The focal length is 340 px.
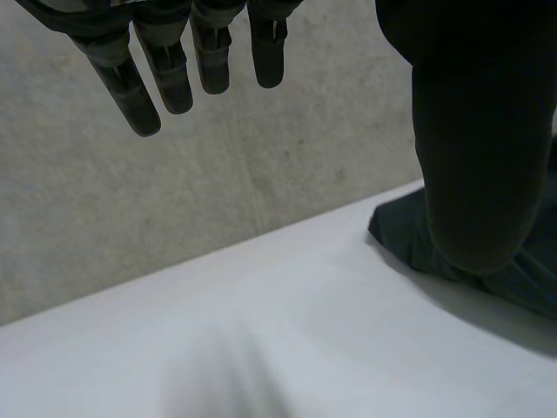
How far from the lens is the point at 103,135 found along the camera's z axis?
60.7 centimetres

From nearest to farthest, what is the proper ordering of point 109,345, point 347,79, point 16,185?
point 109,345 → point 16,185 → point 347,79

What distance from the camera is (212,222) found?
69.8cm

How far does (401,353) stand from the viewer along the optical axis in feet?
1.025

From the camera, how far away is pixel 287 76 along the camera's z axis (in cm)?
69.8

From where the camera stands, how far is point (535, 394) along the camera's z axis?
246 mm

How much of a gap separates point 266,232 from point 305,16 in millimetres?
450

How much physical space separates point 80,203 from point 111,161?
0.094 m

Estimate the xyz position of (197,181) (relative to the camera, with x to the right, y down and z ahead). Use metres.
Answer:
(-0.161, -0.060, 0.676)

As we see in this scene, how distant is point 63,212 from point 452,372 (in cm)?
63.7

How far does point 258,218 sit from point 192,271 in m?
0.178

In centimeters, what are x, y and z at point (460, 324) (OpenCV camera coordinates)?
(17.7, 11.0, 33.1)

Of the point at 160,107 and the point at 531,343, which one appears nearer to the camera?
the point at 531,343

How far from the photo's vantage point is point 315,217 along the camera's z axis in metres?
0.767

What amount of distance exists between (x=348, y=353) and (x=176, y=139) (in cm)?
49.8

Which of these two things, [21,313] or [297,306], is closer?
[297,306]

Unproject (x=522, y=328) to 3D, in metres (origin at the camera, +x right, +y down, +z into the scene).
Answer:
(0.221, 0.106, 0.307)

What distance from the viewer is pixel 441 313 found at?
0.353 metres

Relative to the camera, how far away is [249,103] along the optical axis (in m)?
0.683

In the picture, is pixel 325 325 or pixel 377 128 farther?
pixel 377 128

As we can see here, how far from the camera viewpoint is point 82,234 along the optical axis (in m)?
0.623

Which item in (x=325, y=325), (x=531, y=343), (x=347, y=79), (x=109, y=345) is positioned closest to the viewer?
(x=531, y=343)

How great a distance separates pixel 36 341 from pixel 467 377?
578mm
